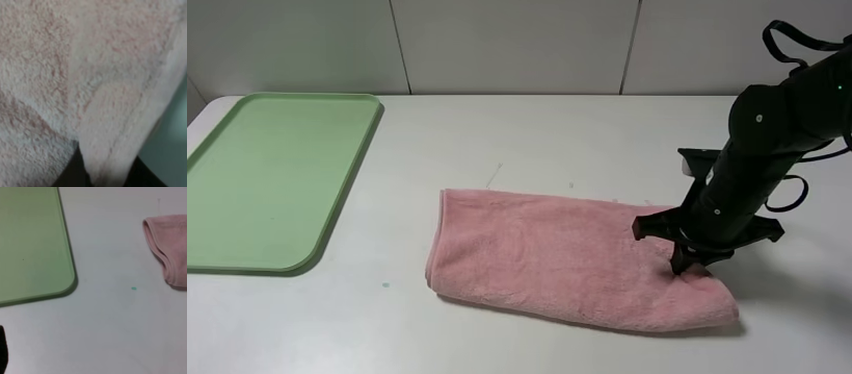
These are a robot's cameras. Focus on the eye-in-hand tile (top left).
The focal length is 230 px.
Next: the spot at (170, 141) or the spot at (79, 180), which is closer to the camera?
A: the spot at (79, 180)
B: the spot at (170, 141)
A
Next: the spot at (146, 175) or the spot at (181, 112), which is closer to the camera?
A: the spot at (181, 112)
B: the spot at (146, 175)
B
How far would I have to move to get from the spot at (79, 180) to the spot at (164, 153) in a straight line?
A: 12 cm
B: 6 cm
B
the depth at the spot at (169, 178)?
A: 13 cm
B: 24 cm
A
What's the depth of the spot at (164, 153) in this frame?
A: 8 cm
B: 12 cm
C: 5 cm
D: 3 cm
B
